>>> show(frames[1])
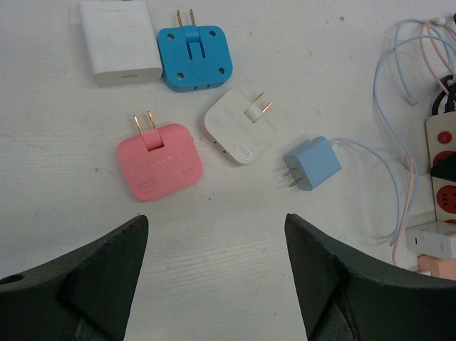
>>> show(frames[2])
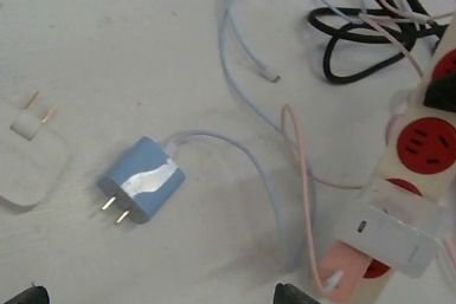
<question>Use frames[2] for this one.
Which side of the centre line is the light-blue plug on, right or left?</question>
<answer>Left.</answer>
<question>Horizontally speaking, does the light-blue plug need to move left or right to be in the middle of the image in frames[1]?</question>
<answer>Left.</answer>
